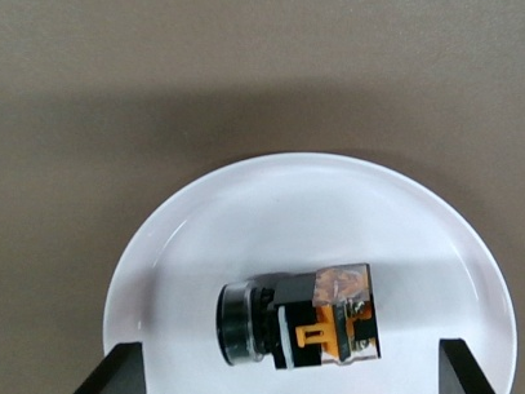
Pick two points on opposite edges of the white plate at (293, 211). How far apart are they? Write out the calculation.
True span ≈ 18.0 cm
Opposite edges: (105, 320), (511, 304)
Span in the image = √((511 − 105)² + (320 − 304)²) = 406 px
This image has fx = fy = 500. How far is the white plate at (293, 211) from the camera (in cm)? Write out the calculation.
Distance = focal length × true span ÷ span in the image = 500 × 18.0 ÷ 406 = 22.2 cm
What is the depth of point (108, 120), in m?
0.224
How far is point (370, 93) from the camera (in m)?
0.216
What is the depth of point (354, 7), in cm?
20.9
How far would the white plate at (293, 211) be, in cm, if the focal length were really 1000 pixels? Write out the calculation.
Distance = focal length × true span ÷ span in the image = 1000 × 18.0 ÷ 406 = 44.3 cm
